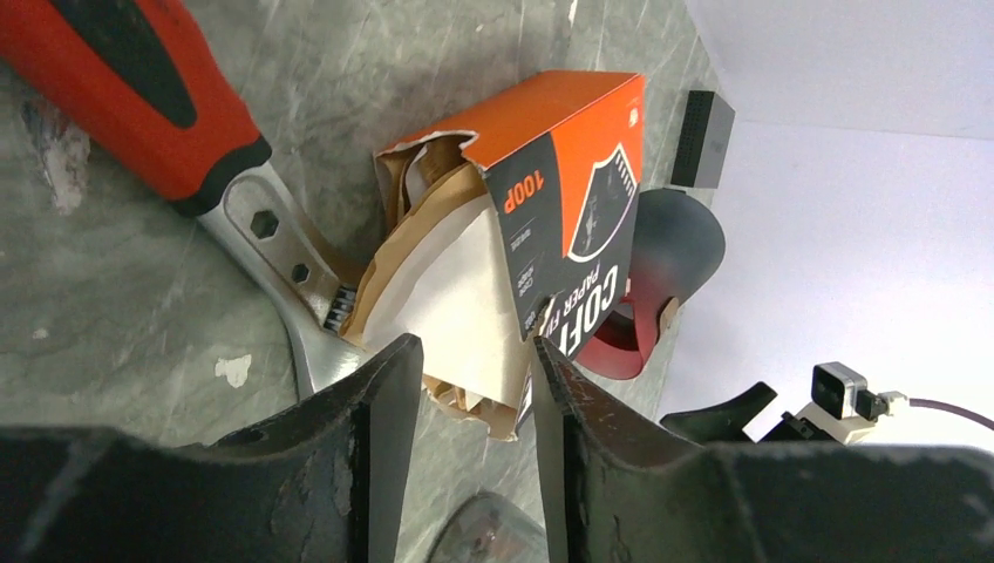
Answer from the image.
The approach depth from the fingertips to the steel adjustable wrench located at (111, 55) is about 0.018 metres.
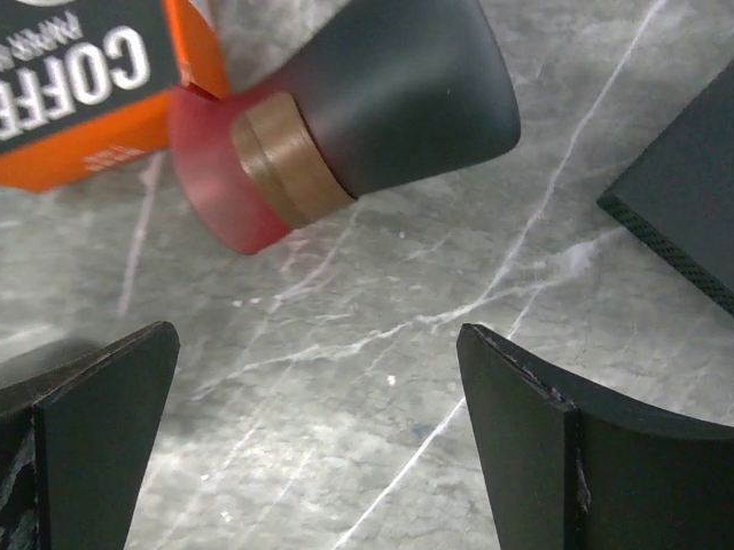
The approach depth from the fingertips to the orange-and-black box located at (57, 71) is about 0.146 metres.
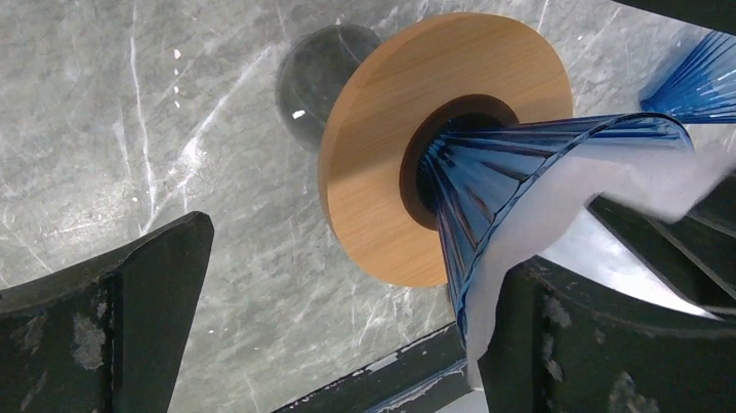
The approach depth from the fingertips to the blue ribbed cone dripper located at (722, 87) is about 0.229 metres.
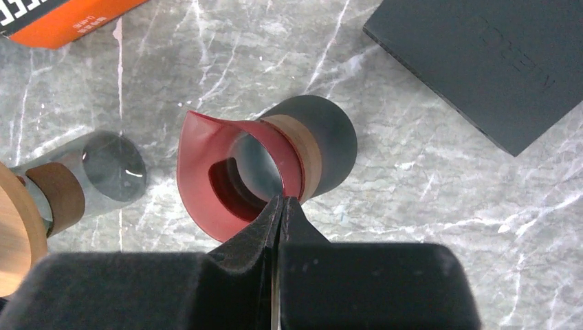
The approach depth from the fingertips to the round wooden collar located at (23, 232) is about 0.010 metres.
